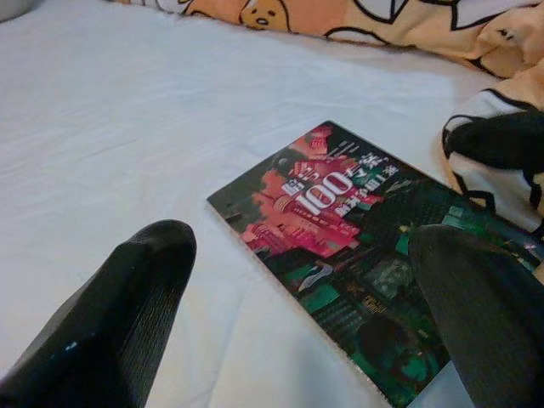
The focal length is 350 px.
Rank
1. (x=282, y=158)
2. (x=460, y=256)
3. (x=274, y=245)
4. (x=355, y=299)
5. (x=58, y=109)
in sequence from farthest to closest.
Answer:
(x=58, y=109) → (x=282, y=158) → (x=274, y=245) → (x=355, y=299) → (x=460, y=256)

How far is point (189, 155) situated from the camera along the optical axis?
0.350 meters

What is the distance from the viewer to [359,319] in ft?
0.688

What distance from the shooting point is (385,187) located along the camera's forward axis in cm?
26.5

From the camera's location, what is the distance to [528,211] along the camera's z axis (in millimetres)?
223

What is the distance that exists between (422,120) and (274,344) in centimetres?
24.2

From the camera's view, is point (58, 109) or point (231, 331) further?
point (58, 109)

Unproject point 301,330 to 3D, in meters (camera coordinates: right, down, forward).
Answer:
(0.017, 0.082, 0.217)

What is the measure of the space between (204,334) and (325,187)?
14.4 cm

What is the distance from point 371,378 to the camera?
18.7 centimetres

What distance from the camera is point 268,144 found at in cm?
34.1

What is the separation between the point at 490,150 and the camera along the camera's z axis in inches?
9.72

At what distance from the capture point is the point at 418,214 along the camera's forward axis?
244mm

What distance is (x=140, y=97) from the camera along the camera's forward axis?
0.453 metres

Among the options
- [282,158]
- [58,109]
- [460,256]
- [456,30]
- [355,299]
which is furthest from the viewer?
[58,109]

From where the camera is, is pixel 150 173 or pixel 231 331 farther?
pixel 150 173

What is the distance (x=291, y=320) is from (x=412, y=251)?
0.460 ft

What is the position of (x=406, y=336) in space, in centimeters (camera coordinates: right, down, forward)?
(7.7, 7.8, 19.8)

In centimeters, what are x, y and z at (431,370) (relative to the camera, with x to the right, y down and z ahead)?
(8.5, 9.2, 18.4)

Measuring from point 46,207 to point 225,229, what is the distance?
19.2cm

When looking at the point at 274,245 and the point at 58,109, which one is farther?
the point at 58,109

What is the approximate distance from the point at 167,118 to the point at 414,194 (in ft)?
0.959

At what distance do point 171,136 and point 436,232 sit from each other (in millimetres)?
340
